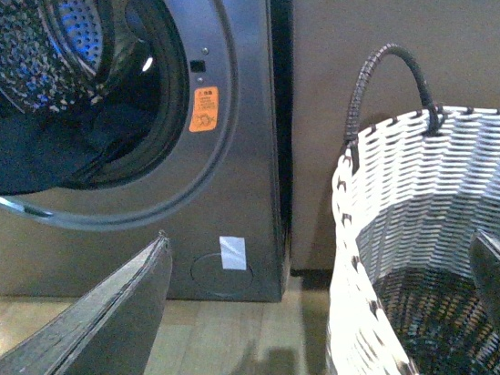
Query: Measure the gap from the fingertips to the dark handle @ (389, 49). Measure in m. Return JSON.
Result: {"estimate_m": 0.269}
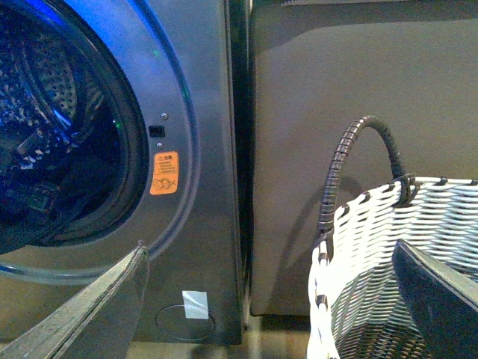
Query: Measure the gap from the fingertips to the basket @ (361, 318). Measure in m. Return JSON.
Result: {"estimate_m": 0.380}
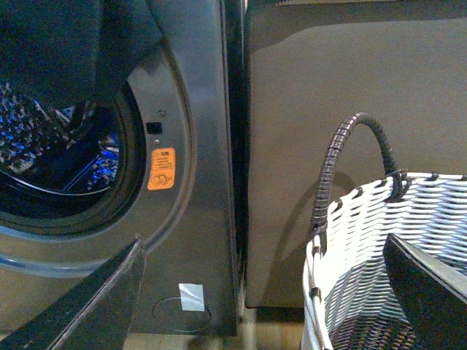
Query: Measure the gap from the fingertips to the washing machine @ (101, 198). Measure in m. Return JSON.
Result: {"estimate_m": 0.372}
